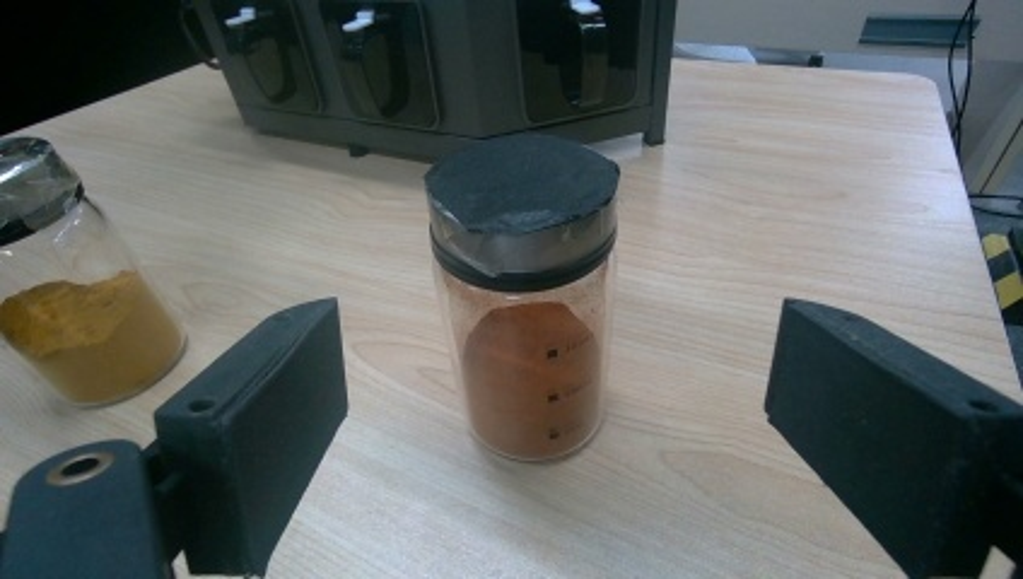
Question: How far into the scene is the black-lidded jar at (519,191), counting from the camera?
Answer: 16 cm

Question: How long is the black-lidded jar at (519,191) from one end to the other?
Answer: 12 cm

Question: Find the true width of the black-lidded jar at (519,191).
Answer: 6 cm

